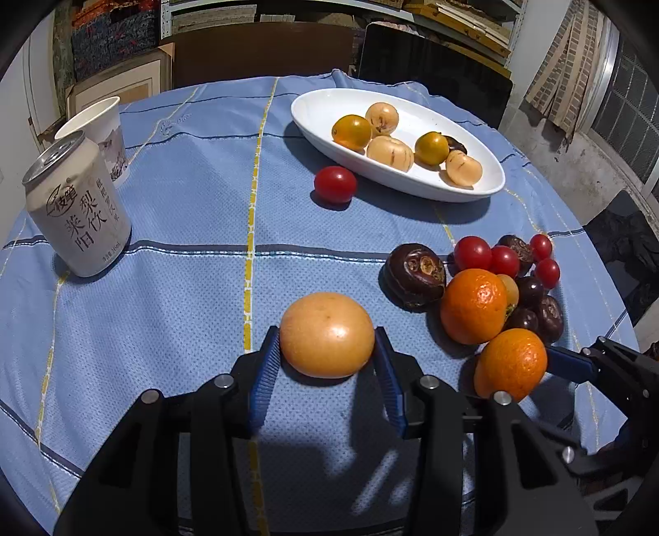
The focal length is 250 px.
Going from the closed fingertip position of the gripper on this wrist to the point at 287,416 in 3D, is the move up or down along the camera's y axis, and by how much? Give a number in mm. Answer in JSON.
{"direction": "down", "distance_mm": 34}

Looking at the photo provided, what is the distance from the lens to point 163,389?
10.1 centimetres

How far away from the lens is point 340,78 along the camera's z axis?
0.400 meters

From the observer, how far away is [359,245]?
0.171 meters

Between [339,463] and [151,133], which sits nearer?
[339,463]

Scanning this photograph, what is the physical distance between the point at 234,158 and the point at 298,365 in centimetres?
19.8

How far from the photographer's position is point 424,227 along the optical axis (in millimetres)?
193

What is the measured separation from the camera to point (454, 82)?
0.928m

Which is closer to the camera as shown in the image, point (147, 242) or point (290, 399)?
point (290, 399)

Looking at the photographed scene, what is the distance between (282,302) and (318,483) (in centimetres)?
9.9

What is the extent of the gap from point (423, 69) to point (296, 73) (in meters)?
0.621

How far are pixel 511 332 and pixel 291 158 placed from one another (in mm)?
225

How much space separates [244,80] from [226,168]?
13.52 inches

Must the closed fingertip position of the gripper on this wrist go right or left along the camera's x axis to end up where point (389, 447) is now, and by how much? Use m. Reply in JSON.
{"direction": "right", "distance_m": 0.032}

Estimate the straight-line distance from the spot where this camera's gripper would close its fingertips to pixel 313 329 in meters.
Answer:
0.030

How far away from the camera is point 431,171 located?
23.8cm

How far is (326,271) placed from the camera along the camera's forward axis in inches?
6.09

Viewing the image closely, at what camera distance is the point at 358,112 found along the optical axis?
0.300 m

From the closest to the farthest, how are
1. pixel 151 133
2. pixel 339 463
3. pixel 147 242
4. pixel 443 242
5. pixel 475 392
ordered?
pixel 339 463 → pixel 475 392 → pixel 147 242 → pixel 443 242 → pixel 151 133

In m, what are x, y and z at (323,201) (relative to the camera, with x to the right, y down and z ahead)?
(-0.002, -0.055, 0.191)

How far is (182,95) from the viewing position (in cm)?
33.7

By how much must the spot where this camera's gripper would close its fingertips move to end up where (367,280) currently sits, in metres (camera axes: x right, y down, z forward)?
(0.026, -0.029, 0.025)

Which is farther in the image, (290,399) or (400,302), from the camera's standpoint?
(400,302)

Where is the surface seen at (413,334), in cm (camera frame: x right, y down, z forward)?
(5.1, 3.6, 13.9)

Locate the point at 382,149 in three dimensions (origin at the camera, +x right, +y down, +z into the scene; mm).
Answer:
(46, -99, 185)

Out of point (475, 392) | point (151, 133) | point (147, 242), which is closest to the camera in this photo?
point (475, 392)

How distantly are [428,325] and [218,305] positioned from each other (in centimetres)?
12.5
